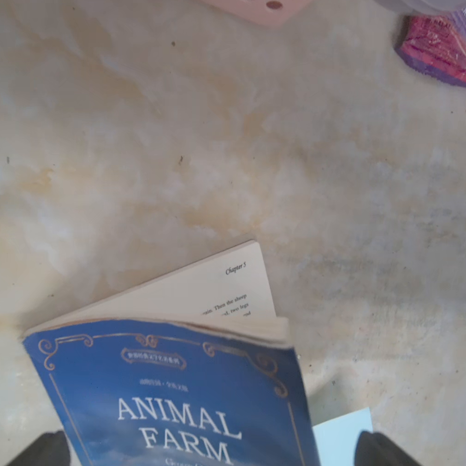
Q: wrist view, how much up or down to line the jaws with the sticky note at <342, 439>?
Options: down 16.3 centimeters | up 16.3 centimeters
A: down 16.3 centimeters
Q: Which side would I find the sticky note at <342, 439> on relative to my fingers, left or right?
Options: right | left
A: right
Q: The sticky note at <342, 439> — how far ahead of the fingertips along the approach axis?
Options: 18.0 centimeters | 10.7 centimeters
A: 10.7 centimeters
